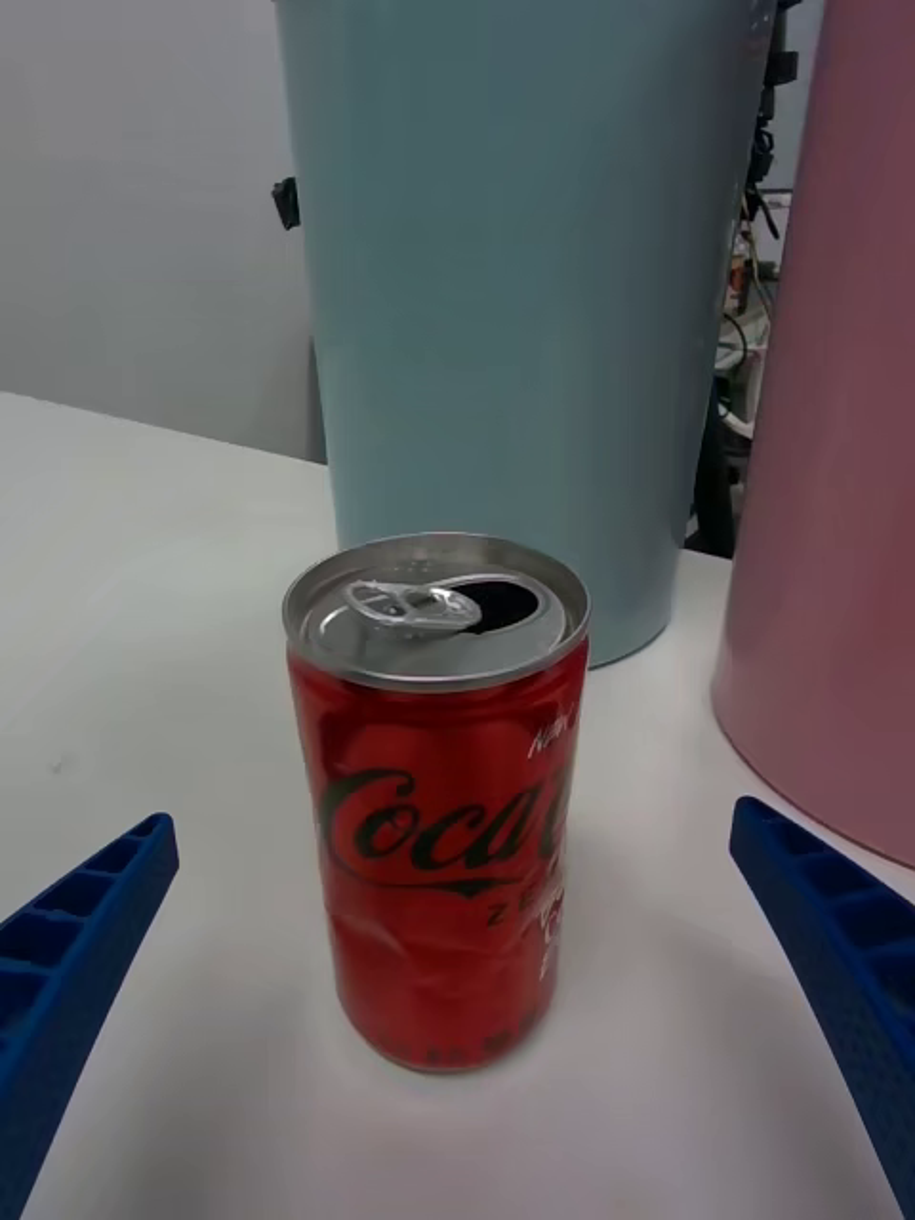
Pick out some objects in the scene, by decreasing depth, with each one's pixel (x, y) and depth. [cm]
1. pink bin: [814, 681], 20.7 cm
2. light blue bin: [517, 216], 20.3 cm
3. red soda can: [437, 679], 10.8 cm

